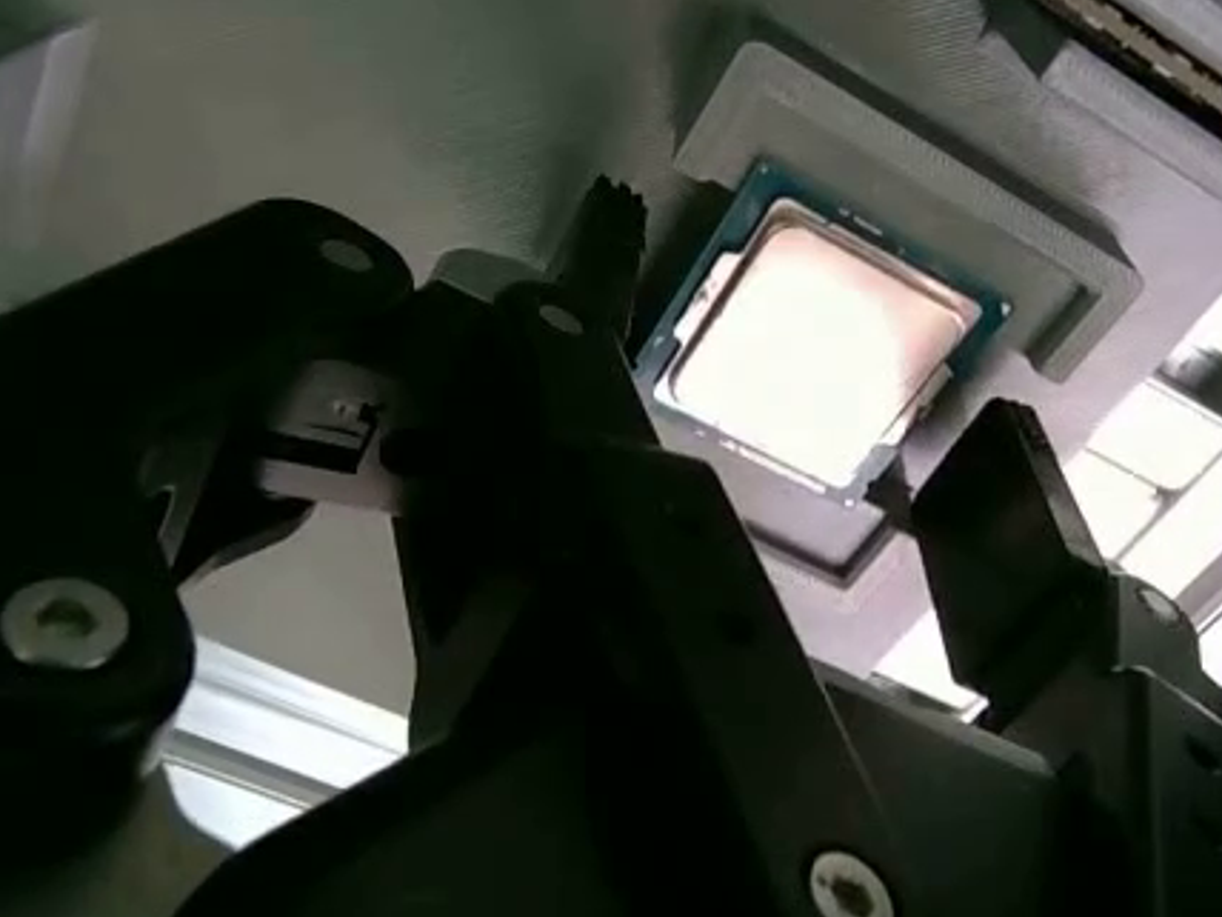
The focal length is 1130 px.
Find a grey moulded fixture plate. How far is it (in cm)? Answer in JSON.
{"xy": [800, 115], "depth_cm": 12.7}
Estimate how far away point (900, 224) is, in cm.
13.5
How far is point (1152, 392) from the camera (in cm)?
16.9
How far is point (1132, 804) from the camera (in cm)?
8.3
